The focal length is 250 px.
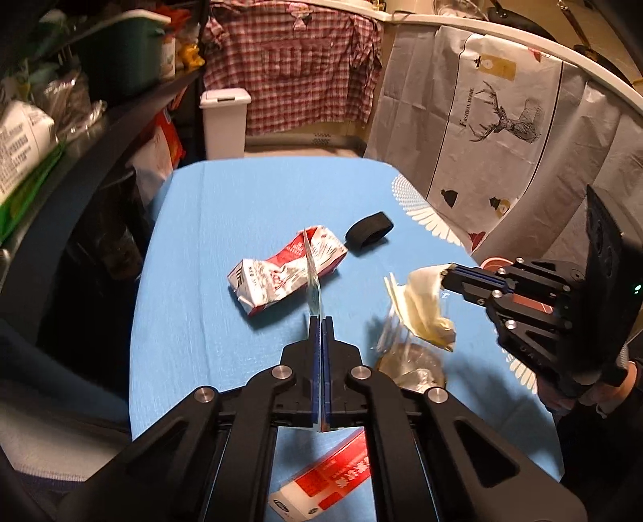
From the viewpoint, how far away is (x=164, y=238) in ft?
0.892

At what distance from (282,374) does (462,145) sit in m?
0.757

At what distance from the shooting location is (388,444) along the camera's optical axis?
0.155 ft

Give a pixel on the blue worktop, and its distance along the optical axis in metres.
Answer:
(241, 209), 0.334 metres

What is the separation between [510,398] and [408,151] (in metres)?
0.899

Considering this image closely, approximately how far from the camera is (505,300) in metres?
0.132

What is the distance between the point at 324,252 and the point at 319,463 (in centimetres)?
19.5

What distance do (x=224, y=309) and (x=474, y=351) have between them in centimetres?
28.5

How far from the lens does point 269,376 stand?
0.248ft

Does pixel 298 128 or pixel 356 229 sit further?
pixel 298 128

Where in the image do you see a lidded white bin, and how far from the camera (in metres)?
(225,121), 0.766 metres

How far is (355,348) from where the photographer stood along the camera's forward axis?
9.8 cm

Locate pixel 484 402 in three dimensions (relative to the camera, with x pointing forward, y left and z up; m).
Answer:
(0.197, -0.180, -0.156)

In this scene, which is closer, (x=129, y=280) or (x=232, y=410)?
(x=232, y=410)

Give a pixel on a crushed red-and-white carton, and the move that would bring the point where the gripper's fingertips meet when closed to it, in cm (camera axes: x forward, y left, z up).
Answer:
(281,273), offset (11.0, 3.9, 2.3)

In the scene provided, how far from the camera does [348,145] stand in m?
1.318

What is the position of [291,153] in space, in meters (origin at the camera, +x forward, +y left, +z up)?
(1.174, 0.153, 0.548)

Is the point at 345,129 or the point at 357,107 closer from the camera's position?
the point at 357,107

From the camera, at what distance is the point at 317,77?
2.972ft

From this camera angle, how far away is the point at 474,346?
246 millimetres
